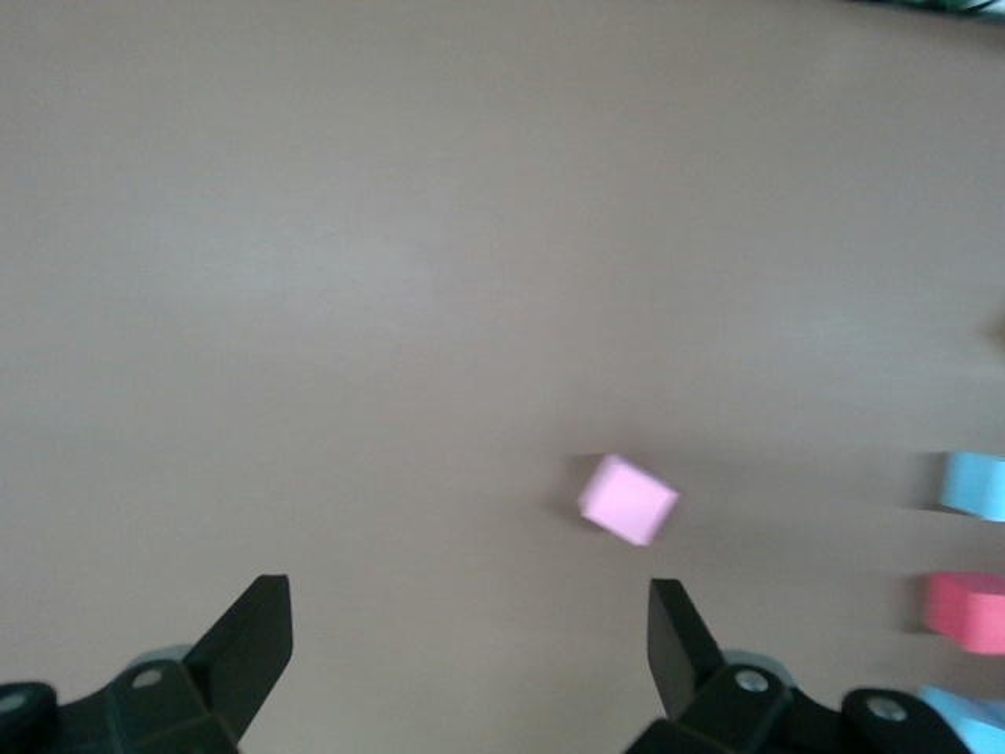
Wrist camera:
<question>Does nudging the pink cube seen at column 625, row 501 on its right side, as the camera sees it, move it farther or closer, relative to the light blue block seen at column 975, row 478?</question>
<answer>farther</answer>
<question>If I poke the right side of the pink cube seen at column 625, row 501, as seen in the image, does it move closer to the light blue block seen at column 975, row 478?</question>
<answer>no</answer>
